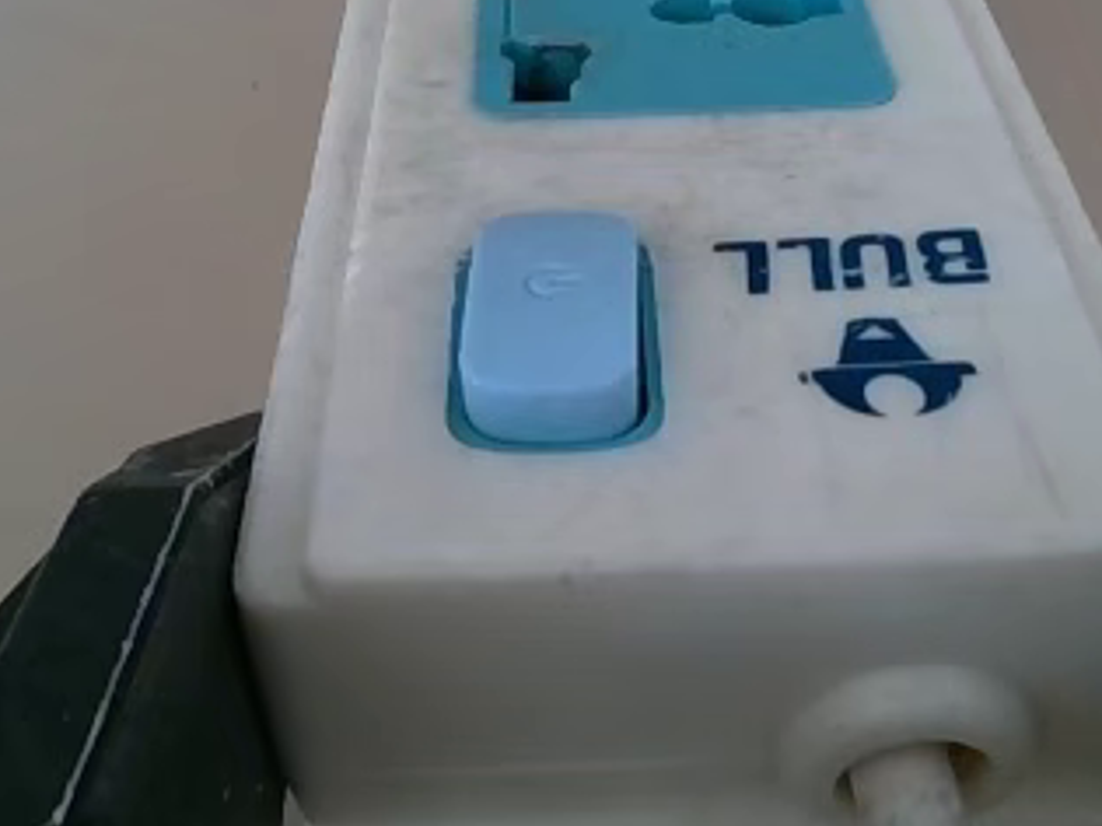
The blue switch has a width of 1.1 cm.
